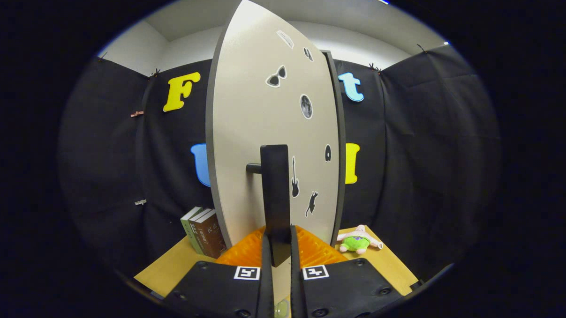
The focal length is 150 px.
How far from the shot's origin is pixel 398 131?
902 millimetres

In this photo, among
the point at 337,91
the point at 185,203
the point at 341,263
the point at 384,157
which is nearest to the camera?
the point at 341,263

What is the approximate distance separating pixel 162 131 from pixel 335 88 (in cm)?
107.0

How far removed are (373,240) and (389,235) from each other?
2.173ft

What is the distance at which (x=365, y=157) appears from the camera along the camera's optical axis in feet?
3.325

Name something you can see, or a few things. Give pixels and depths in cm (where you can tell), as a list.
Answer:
- green plush toy (357,241): 50.9 cm
- pale sticker-dotted cabinet door (259,118)

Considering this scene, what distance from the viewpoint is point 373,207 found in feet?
3.454

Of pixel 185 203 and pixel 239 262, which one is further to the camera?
pixel 185 203

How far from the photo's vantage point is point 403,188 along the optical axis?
840mm

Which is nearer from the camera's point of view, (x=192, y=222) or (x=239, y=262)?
(x=239, y=262)

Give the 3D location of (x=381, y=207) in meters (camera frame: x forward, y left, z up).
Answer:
(1.022, -0.809, -0.456)

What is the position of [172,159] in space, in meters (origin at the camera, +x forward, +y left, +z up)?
(0.824, 0.722, 0.004)

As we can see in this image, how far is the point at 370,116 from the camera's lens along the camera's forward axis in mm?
995

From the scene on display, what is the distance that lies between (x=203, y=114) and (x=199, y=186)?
516mm

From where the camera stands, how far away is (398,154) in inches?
35.86

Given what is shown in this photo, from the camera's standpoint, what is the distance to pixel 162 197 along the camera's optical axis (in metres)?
0.796

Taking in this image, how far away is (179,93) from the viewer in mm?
813

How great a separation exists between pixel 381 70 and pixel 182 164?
1847mm
